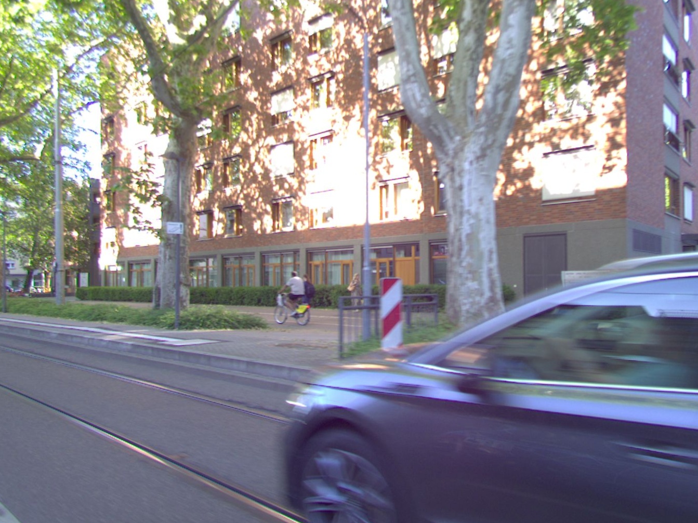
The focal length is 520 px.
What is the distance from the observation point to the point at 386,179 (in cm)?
2460

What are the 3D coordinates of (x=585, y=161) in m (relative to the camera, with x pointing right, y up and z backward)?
(8.52, 3.50, -18.03)

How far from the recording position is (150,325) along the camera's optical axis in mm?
14802

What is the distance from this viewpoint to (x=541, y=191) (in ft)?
62.6

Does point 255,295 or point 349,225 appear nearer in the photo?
point 349,225

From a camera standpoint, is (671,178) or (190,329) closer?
(190,329)

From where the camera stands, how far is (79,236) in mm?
62288

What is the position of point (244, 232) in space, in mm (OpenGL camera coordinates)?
(-6376, 1722, -32611)

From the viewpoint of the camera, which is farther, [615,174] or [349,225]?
[349,225]

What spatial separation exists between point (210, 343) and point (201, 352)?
1640 mm

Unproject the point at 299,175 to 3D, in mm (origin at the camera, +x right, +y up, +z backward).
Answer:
(-2662, 4633, -29093)

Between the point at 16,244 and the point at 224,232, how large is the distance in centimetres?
3612

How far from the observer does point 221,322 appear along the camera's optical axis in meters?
14.6

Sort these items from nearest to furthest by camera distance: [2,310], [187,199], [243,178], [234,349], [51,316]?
1. [234,349]
2. [187,199]
3. [51,316]
4. [2,310]
5. [243,178]

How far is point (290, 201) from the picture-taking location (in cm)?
2940

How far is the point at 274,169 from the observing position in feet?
100

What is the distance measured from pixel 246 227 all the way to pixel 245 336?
20.3 metres

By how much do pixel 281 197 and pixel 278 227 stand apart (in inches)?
73.1

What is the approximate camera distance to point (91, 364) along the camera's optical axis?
10.5 metres

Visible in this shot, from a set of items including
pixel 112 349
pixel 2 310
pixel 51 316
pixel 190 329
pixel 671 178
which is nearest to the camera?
pixel 112 349

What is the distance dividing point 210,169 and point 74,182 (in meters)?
32.3

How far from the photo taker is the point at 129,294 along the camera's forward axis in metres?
38.8

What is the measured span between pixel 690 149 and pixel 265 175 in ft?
76.9
